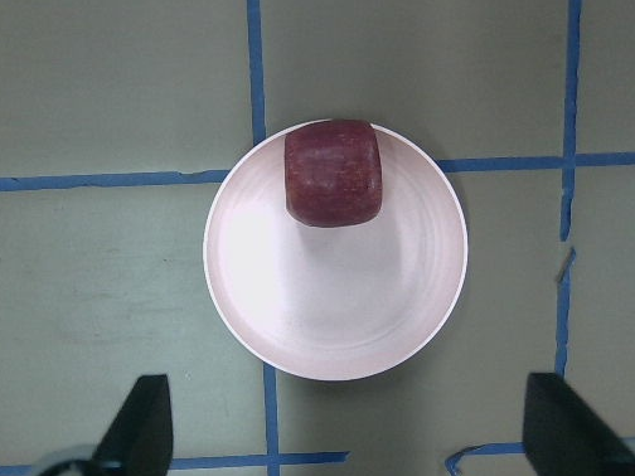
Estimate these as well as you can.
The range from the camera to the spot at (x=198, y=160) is 18 in.
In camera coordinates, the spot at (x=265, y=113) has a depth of 18 in.
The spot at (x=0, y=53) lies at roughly 17 in from the camera.
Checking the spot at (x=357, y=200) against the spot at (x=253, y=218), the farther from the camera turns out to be the spot at (x=253, y=218).
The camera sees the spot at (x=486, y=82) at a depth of 18 in.
